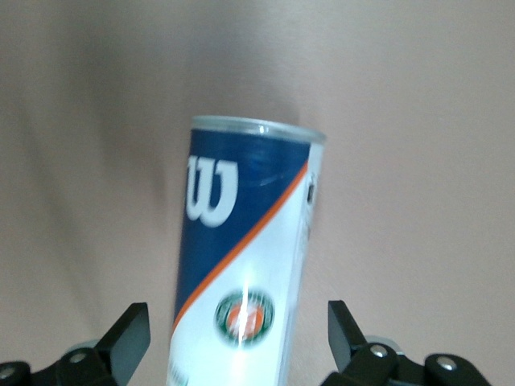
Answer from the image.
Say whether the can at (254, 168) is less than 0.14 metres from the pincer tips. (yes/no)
Yes
